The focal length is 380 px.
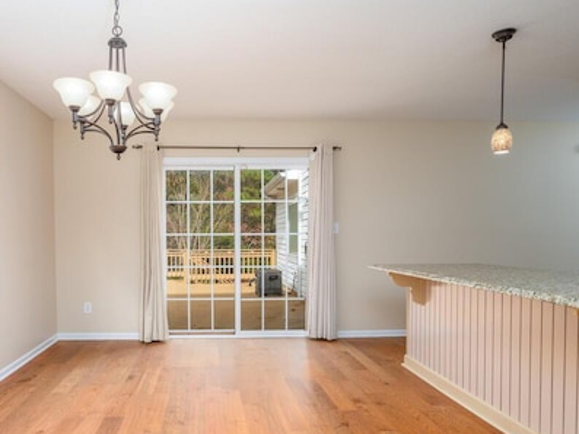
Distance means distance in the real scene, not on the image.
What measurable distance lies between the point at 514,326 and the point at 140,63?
3117 mm

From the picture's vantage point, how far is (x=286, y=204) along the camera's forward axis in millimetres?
4555

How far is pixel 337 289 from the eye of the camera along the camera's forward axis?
4610 millimetres

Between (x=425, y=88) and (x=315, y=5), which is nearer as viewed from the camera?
(x=315, y=5)

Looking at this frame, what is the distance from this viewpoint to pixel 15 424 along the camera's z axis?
2.02m

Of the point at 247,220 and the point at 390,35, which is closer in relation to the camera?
the point at 390,35

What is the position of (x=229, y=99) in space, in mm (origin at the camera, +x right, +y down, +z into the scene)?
(-622, -1137, 3772)

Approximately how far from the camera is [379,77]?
3.56 m

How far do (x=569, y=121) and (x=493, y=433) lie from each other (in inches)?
167

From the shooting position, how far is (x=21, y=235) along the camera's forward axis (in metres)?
3.17

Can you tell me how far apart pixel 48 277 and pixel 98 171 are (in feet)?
4.36

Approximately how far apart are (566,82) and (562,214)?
1963mm

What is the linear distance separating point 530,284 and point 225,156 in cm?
317

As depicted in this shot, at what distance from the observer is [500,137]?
10.2 ft

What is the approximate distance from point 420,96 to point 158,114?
295cm

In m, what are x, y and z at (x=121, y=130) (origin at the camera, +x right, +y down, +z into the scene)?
(-0.98, -0.50, 2.10)

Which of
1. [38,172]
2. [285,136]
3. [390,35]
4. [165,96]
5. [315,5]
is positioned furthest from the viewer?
[285,136]

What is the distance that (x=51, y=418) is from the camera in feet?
7.01

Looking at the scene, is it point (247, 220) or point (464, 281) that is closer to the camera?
point (464, 281)

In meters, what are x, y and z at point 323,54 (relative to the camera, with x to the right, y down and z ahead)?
(0.21, -1.19, 3.02)

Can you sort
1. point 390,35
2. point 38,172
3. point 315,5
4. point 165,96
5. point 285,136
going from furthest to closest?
point 285,136 > point 38,172 > point 390,35 > point 315,5 > point 165,96

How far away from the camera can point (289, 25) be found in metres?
2.57

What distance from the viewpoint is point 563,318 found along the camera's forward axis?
2.20 meters
